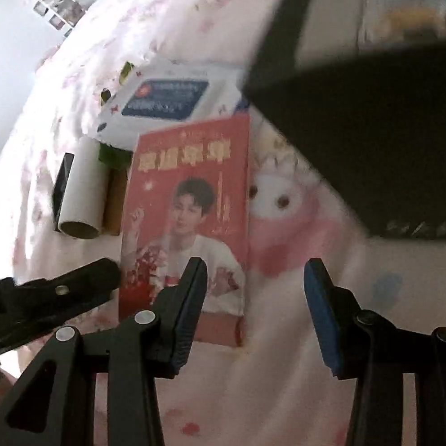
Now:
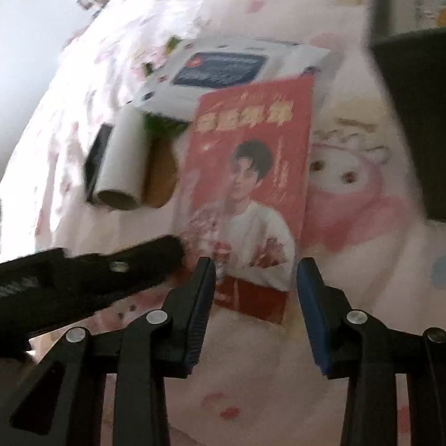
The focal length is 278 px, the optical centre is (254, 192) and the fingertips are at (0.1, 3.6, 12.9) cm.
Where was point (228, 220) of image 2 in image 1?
[176, 254]
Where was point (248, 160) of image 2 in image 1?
[191, 197]
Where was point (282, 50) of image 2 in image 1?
[223, 73]
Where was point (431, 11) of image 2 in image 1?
[375, 16]
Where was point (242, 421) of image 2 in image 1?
[202, 437]
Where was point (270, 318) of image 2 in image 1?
[223, 342]
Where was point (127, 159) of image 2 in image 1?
[85, 190]
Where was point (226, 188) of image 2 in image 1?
[171, 224]
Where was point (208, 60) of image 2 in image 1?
[155, 88]
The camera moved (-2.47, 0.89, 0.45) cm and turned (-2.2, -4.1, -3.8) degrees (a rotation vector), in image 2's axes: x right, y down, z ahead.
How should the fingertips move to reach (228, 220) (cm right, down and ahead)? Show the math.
In image 1: (176, 254)
Lens distortion: too large to triangulate
Estimated depth ≈ 15.2 cm
Right of the camera = (x - centre x) * depth / focal length = (228 - 254) * 15.2 / 278 = -1.4 cm
Down from the camera = (y - centre y) * depth / focal length = (220 - 192) * 15.2 / 278 = 1.5 cm
Offset = (right, down, depth) - fingertips = (-1.4, 1.5, 15.2) - (0.1, 3.6, 12.9) = (-1.5, -2.1, 2.3) cm
Would the fingertips close on that exact spot? no
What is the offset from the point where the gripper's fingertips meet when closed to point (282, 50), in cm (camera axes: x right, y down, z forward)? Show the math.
In image 1: (223, 73)
Lens distortion: too large to triangulate
Estimated depth ≈ 20.1 cm
Right of the camera ≈ 2.2 cm
Down from the camera ≈ -11.4 cm
Offset = (right, down, depth) - fingertips = (2.2, -11.4, 20.1) - (0.1, 3.6, 12.9) = (2.1, -15.0, 7.2) cm
Would the fingertips close on that exact spot? no
